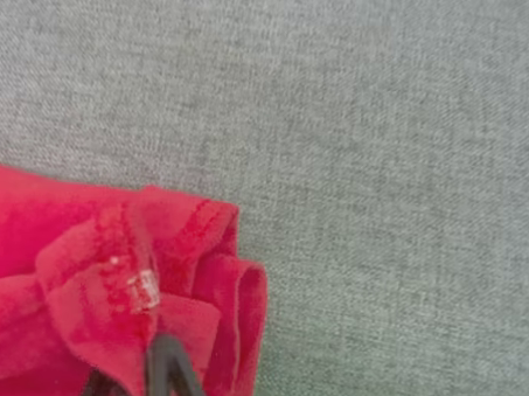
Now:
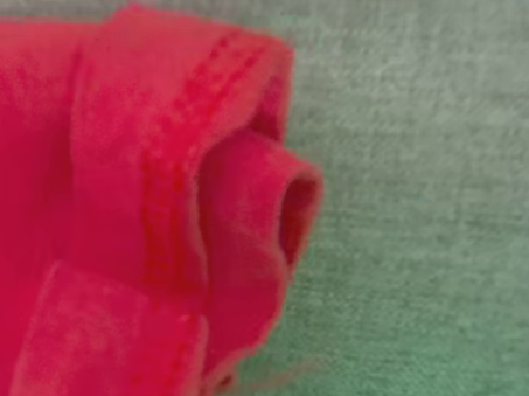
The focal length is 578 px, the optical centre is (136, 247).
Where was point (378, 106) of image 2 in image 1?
[295, 263]
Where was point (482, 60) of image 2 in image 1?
[353, 244]
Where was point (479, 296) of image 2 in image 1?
[355, 385]
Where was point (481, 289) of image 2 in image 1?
[356, 380]
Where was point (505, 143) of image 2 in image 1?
[367, 292]
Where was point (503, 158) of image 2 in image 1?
[367, 301]
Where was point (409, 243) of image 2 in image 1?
[312, 347]
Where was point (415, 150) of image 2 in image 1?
[315, 290]
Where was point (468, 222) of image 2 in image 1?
[347, 337]
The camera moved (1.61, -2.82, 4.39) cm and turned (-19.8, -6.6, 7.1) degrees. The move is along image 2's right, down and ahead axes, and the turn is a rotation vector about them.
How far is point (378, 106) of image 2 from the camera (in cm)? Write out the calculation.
Match in image 1: (295, 263)
Lens distortion: small
Without the rotation = (295, 263) rotated by (19.8, 6.6, -7.1) degrees = (369, 26)
Parallax in y = 26 - 106 = -80 px
Pixels from centre = 26 - 247 = -221 px
Depth = (focal length * move down - pixels from centre * move ahead) / parallax = (578 * (-2.82) - (-221) * 4.39) / (-80) = (-1629.96 - (-970.19)) / (-80) = -659.77 / (-80) = 8.2 cm
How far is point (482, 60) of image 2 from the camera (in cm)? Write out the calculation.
Match in image 1: (353, 244)
Lens distortion: small
Without the rotation = (353, 244) rotated by (19.8, 6.6, -7.1) degrees = (438, -6)
Parallax in y = -6 - 60 = -66 px
Pixels from centre = -6 - 247 = -253 px
Depth = (focal length * move down - pixels from centre * move ahead) / parallax = (578 * (-2.82) - (-253) * 4.39) / (-66) = (-1629.96 - (-1110.67)) / (-66) = -519.29 / (-66) = 7.9 cm
